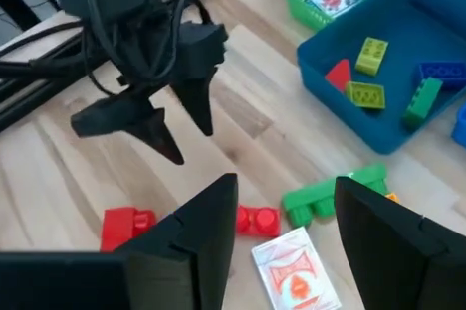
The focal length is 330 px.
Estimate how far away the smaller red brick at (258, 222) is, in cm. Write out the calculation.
Actual size ≈ 3.5 cm
Opposite edges: (258, 237), (260, 207)
Size in pixels = √((260 - 258)² + (237 - 207)²) = 30 px
Distance = focal length × actual size / size in pixels = 330 × 3.5 / 30 = 38.5 cm
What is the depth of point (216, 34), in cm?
28.3
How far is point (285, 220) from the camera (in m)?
0.395
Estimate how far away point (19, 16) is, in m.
1.004
